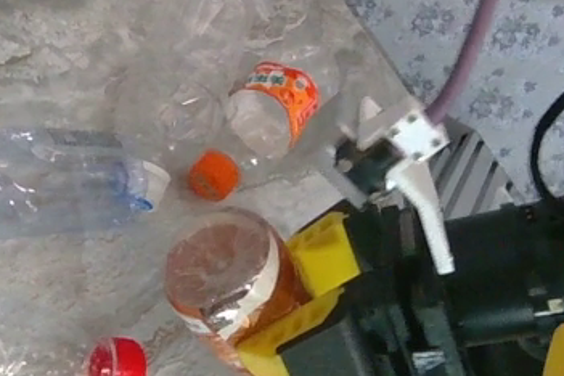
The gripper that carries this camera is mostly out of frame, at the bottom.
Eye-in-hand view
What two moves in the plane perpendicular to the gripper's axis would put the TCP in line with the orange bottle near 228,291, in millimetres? Go 1 mm to the right and 111 mm down.
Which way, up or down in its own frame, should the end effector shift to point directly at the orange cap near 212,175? In the tool frame, the vertical direction toward the orange cap near 212,175 is down.
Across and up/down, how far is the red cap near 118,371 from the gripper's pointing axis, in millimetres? To line the gripper up with the red cap near 118,371 in its own frame, it should move 52 mm to the left and 164 mm down.
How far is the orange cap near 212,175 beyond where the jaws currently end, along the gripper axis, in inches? 11 in forward.
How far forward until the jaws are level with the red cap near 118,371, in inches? The red cap near 118,371 is 6 in ahead.
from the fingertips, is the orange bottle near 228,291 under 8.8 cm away No
